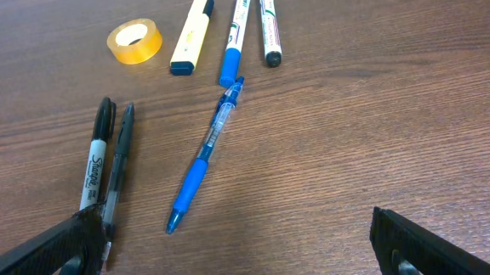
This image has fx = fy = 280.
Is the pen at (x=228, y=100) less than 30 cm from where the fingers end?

yes

